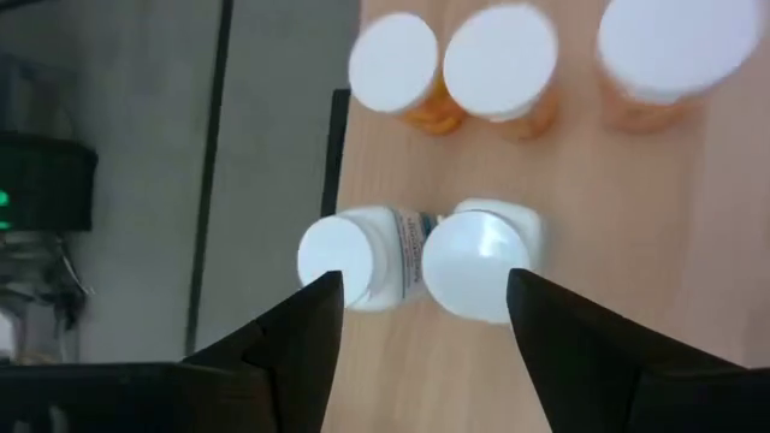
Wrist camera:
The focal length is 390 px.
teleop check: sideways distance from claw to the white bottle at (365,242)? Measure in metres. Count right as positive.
-0.020
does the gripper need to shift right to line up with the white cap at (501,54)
yes
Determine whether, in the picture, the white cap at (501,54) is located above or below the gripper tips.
above
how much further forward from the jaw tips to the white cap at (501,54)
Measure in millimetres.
72
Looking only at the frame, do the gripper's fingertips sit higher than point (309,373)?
yes
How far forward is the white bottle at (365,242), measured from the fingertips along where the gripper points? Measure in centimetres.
5.4
